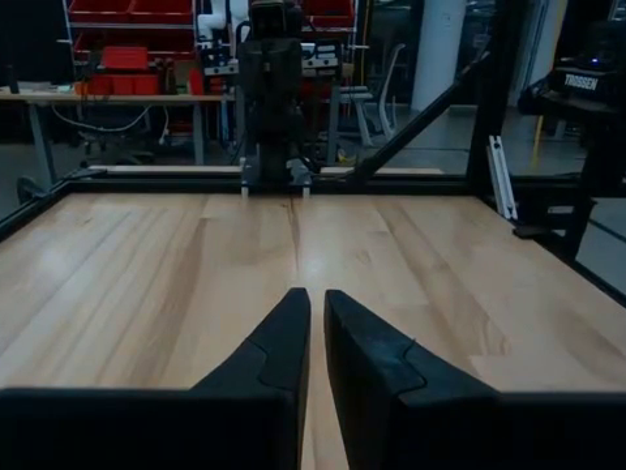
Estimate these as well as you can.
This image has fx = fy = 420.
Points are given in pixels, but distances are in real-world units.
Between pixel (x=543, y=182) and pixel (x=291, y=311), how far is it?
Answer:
Approximately 86.3 centimeters
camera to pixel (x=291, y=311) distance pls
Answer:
Approximately 8.9 centimeters
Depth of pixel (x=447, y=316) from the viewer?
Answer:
Approximately 42.7 centimeters
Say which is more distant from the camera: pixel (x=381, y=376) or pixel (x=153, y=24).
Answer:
Pixel (x=153, y=24)
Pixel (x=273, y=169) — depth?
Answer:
Approximately 73.6 centimeters
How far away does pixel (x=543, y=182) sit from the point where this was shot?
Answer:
Approximately 82.4 centimeters
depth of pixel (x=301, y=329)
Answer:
Approximately 8.0 centimeters
